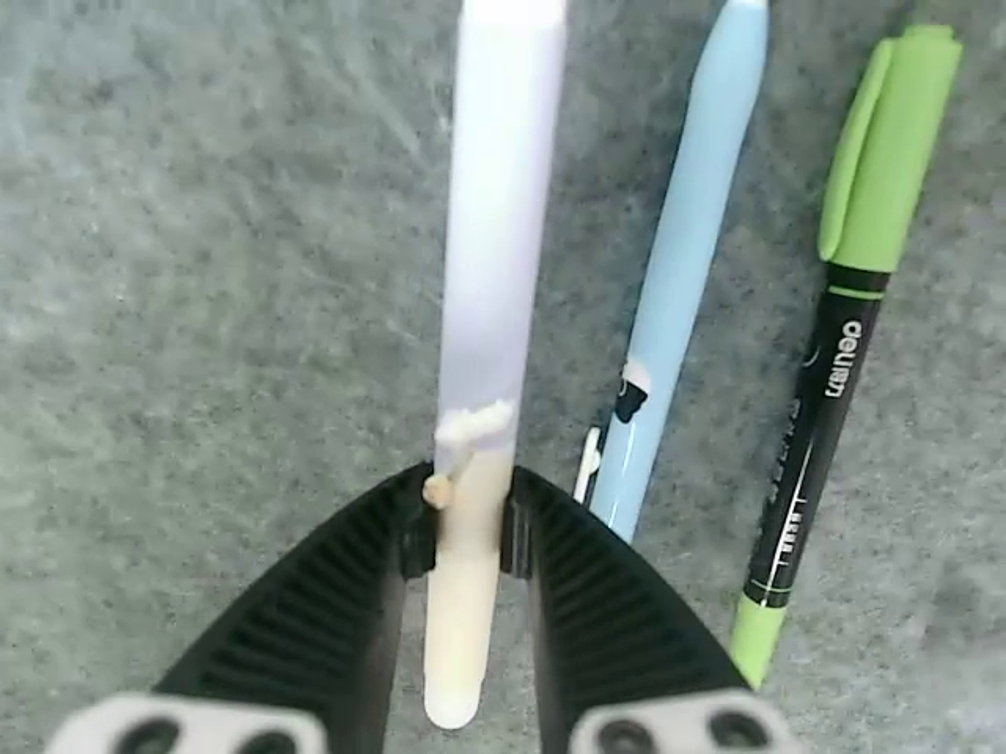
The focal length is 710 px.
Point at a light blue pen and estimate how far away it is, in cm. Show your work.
Location: (692, 236)
Edge pixels: (649, 257), (708, 274)
Size in the image = √((708 - 649)² + (274 - 257)²) = 61 px
Actual size ≈ 1.2 cm
Depth = focal length × actual size / size in the image = 710 × 1.2 / 61 = 14.0 cm
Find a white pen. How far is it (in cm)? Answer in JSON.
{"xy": [500, 236], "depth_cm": 10.2}
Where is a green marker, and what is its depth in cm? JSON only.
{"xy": [849, 300], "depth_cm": 13.4}
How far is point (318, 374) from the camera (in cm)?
14.9
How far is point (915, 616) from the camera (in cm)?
17.7
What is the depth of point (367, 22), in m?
0.127
